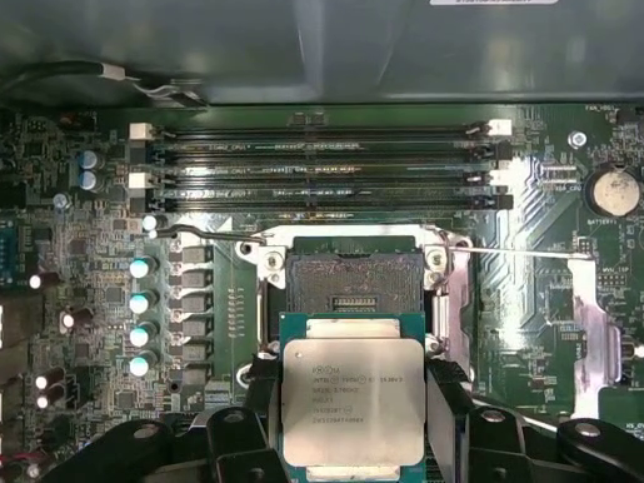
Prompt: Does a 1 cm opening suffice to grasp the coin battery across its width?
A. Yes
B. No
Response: B

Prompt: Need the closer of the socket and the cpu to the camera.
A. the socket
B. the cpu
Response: B

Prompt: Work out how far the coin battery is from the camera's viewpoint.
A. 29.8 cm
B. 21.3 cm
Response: B

